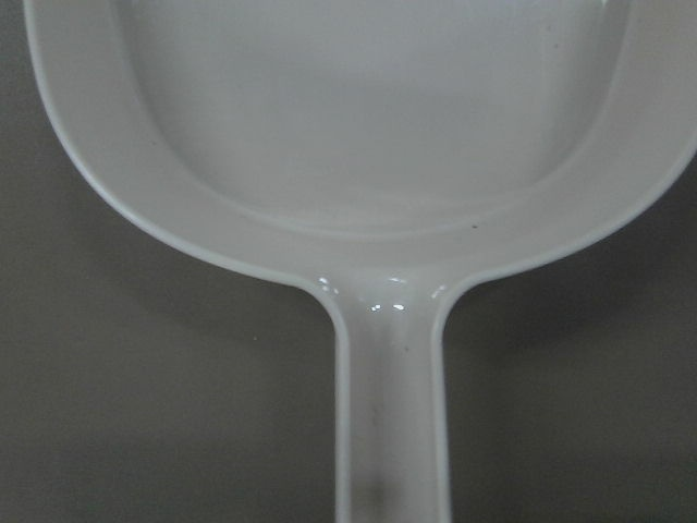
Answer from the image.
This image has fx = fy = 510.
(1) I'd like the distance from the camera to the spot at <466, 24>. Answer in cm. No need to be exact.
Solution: 20 cm
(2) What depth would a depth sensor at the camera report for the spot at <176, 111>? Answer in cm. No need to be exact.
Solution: 20 cm
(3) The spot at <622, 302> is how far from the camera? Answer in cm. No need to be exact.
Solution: 21 cm
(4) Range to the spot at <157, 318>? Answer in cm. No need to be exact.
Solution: 21 cm
